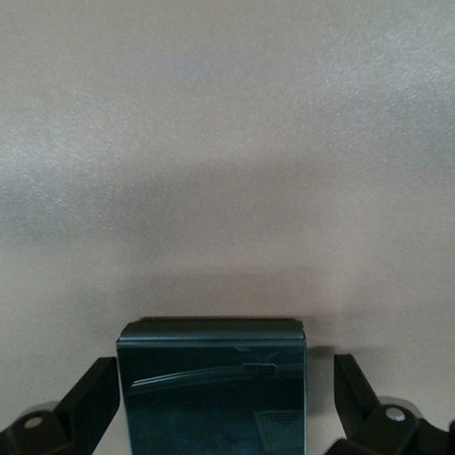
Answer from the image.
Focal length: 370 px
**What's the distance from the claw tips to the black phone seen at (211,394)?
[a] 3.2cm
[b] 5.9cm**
a

